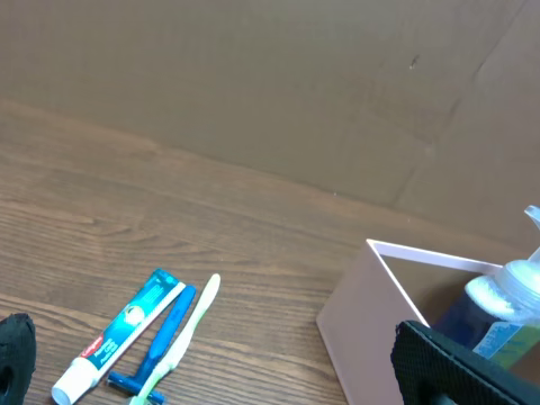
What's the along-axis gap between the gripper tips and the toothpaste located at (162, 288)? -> 18.1cm.
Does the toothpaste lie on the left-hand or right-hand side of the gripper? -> Left.
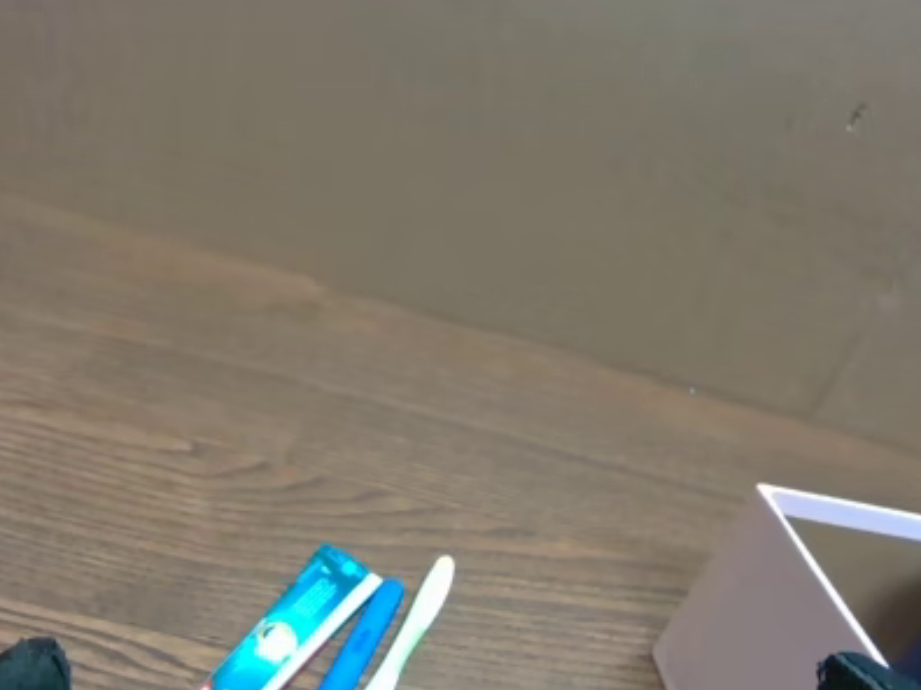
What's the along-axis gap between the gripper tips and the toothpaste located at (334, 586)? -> 18.1cm.
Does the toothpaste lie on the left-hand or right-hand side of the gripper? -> Left.
